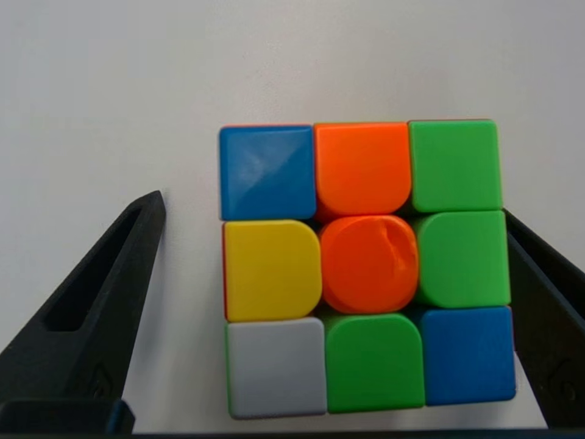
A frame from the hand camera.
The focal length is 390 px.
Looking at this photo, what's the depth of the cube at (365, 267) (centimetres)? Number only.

7.4

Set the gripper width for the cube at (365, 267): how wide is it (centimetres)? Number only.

1.9

